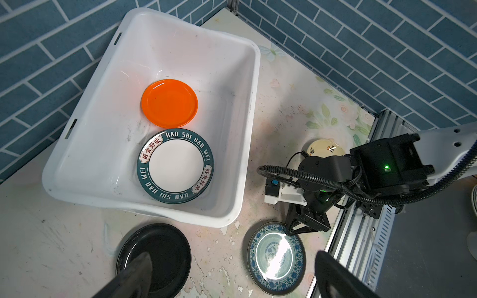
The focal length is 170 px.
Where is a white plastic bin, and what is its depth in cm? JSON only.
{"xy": [161, 48], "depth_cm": 43.1}
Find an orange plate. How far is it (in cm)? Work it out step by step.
Location: (169, 103)
Opposite edges: (141, 103), (197, 103)
Size in the image = 197 − 141 = 56 px
Physical size ≈ 14.6 cm
Depth = focal length × physical size / size in the image = 170 × 14.6 / 56 = 44.3 cm
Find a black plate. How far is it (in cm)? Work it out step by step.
Location: (159, 239)
Opposite edges: (129, 238), (186, 279)
Size in the image = √((186 − 129)² + (279 − 238)²) = 70 px
Physical size ≈ 15.0 cm
Depth = focal length × physical size / size in the image = 170 × 15.0 / 70 = 36.4 cm
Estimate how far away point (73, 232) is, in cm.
36.2
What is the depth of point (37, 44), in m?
0.297
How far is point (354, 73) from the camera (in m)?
0.619
